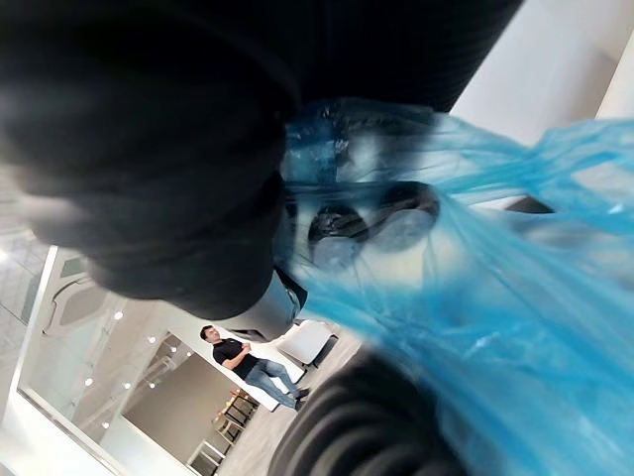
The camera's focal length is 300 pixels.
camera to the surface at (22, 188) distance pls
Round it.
Estimated at 4 centimeters.
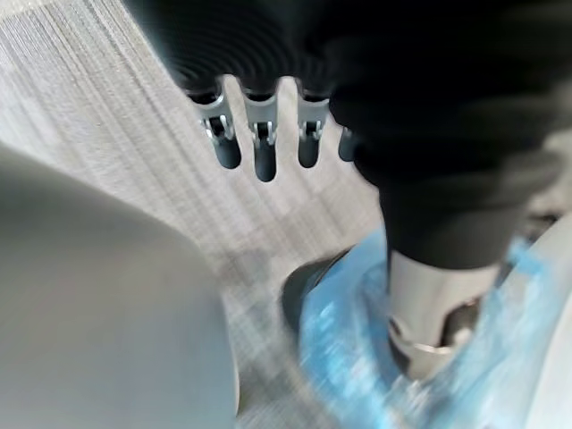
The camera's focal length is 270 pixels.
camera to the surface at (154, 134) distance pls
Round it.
Estimated at 55 centimeters.
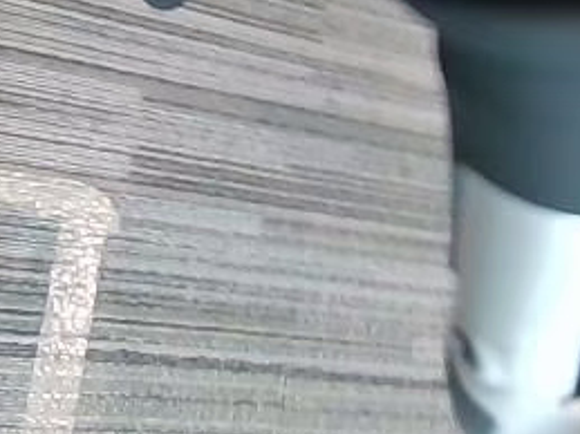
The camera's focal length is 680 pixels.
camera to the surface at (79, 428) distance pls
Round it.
Estimated at 57 centimeters.
